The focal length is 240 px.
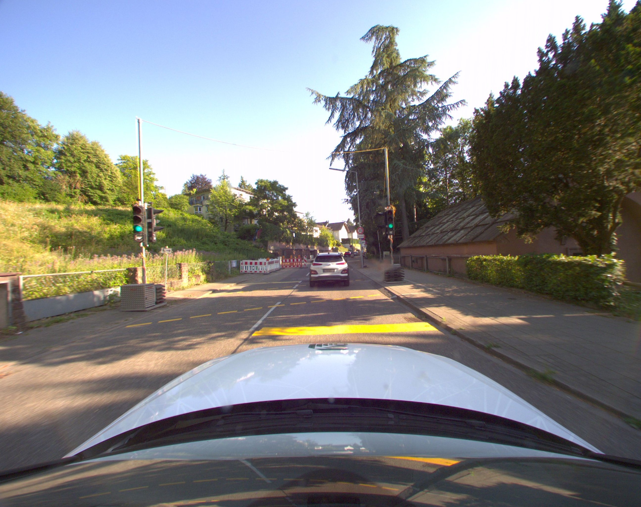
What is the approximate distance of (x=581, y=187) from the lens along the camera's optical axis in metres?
5.42

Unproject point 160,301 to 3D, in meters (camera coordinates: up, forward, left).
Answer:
(-1.61, 7.94, 5.45)

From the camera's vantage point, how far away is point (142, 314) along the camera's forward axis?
7.18 meters

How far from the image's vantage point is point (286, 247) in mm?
43013

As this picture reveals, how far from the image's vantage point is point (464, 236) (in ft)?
41.1

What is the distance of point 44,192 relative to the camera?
36321 mm

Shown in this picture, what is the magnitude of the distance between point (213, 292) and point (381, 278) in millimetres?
8326

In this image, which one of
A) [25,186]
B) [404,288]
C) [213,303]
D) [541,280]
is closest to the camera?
[541,280]

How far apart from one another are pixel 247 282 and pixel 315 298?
7.79 meters

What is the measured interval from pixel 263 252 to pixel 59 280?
2765 cm

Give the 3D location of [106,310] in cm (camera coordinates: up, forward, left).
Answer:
(-181, 750, 683)

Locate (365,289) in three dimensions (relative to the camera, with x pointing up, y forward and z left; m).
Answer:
(-1.52, 10.01, -1.71)

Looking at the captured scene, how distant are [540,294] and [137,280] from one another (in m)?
13.2

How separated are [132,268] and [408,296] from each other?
10.3 m

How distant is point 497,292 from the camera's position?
7296 mm

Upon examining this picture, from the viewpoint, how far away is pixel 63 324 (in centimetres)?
608

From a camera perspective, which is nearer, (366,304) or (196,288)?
(366,304)

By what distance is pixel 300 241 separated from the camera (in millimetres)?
53405

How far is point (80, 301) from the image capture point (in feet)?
24.3

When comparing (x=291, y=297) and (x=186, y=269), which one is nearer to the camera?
(x=291, y=297)

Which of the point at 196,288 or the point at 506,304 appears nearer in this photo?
the point at 506,304

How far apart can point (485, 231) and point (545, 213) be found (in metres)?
4.59

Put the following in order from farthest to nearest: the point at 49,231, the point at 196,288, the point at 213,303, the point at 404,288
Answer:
the point at 49,231, the point at 196,288, the point at 404,288, the point at 213,303
